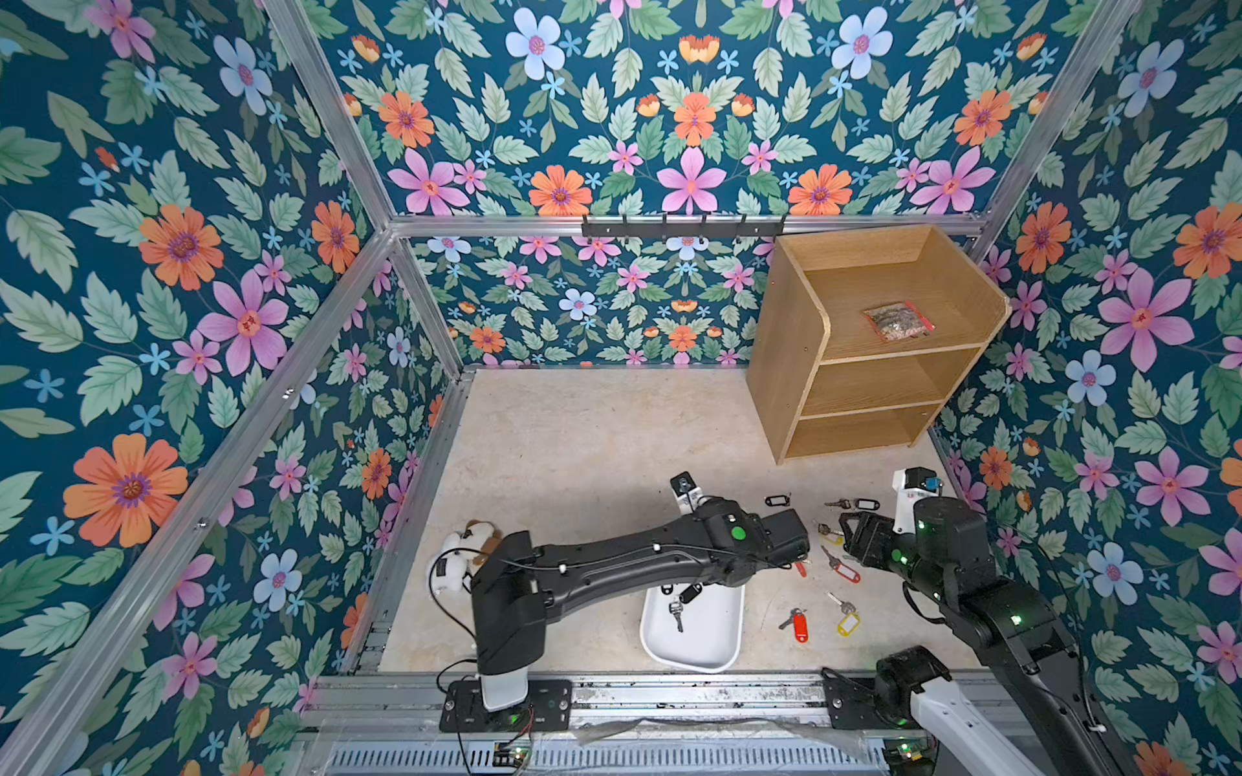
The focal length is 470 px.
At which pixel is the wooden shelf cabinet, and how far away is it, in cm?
(852, 345), 81.8 cm
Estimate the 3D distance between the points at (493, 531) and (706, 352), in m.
0.666
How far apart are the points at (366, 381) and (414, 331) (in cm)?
21.3
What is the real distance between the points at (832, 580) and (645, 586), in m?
0.540
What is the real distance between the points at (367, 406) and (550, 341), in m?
0.439
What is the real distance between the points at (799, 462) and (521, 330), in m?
0.735
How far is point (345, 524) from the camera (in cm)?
86.1
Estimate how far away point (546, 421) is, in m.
1.135
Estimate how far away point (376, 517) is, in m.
0.953
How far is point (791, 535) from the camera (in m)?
0.566
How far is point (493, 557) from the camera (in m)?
0.470
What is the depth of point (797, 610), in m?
0.851
